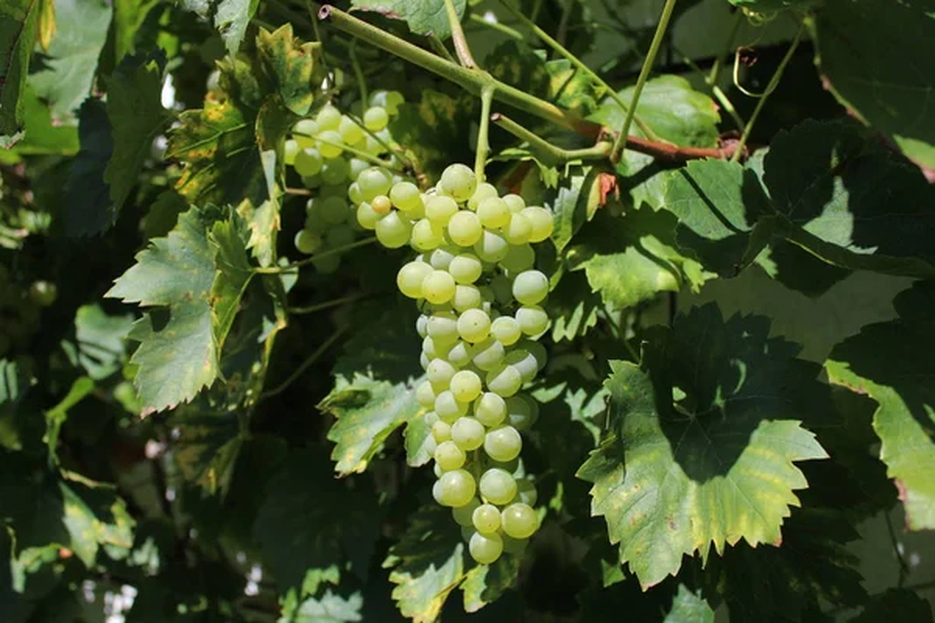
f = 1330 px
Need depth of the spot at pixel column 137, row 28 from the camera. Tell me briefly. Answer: 0.765 m or so.
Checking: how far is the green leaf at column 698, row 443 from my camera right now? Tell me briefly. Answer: Maybe 0.566 m.
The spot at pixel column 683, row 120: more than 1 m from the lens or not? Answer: No
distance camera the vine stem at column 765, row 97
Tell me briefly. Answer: 0.612 m, roughly.
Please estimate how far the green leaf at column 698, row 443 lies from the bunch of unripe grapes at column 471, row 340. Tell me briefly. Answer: 0.107 m
